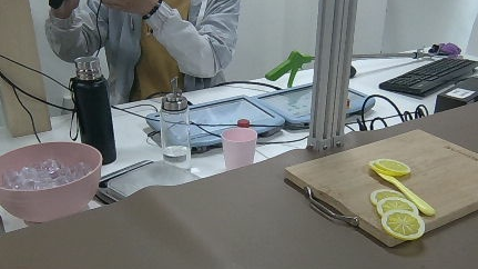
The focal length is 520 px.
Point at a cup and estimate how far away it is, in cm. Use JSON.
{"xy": [239, 139], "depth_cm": 109.8}
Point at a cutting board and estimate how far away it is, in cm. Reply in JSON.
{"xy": [458, 180], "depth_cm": 82.0}
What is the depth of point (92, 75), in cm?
105.0
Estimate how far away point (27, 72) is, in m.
1.200
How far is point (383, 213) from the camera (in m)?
0.712
